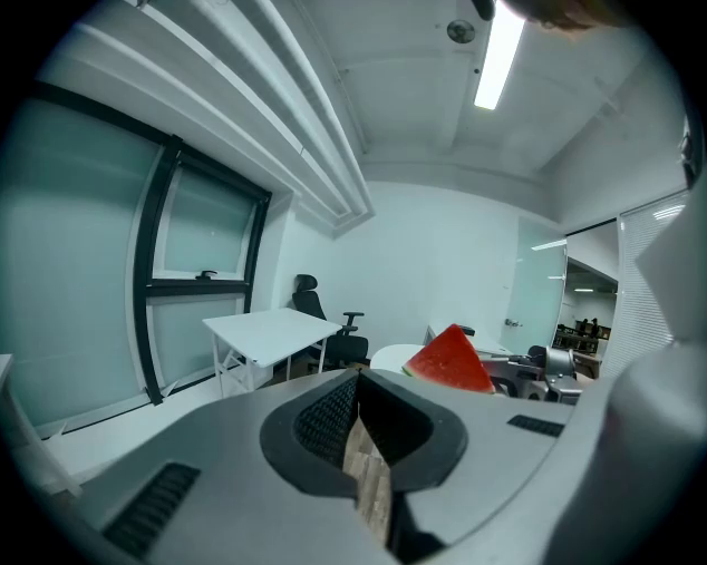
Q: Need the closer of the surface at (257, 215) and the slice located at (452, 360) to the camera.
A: slice located at (452, 360)
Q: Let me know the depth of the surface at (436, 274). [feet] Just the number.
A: 6.2
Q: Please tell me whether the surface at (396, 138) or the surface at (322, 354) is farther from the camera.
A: surface at (396, 138)
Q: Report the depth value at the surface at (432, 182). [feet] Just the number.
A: 6.3
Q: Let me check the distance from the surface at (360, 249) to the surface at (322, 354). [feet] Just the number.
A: 4.5
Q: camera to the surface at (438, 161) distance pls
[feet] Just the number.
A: 6.2
